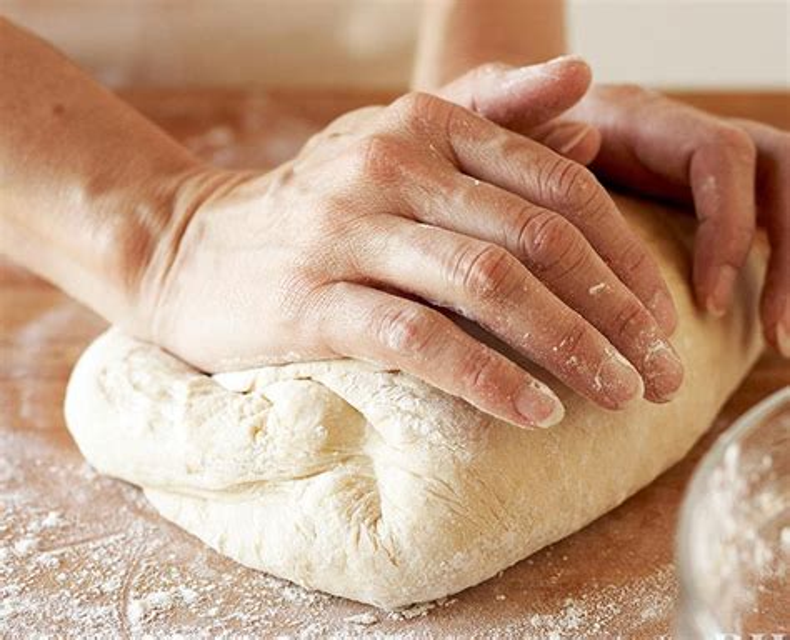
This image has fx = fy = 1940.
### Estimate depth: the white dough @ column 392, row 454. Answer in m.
0.615 meters

